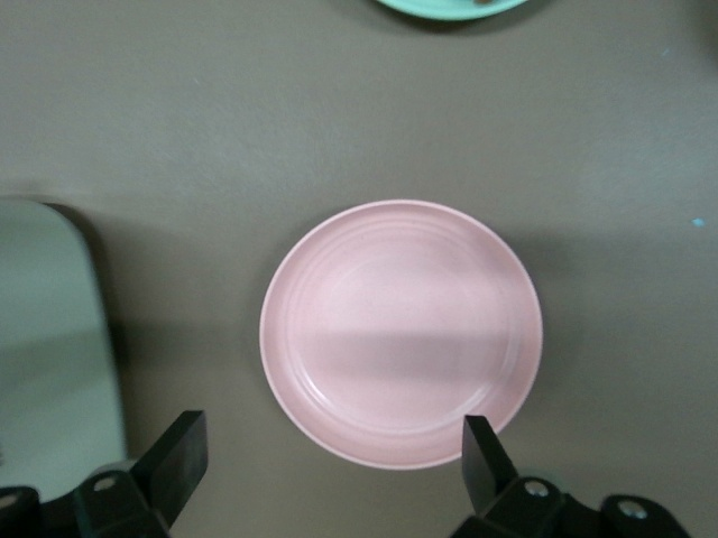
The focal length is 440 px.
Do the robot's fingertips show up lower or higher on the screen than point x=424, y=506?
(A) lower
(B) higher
B
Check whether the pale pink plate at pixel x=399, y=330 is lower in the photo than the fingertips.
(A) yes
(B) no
B
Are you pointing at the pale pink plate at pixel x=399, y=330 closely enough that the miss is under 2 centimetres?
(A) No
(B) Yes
A
